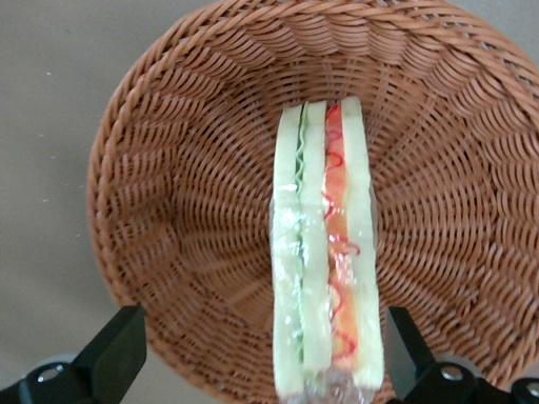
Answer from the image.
Could you tell me how far to the left or right the basket at (x=170, y=135) is from the fingers?
A) left: 0.071 m B) right: 0.071 m
A) left: 0.071 m
Forward distance along the tool axis, fingertips to the basket at (x=170, y=135)?
A) 0.018 m B) 0.115 m C) 0.033 m D) 0.062 m
B) 0.115 m
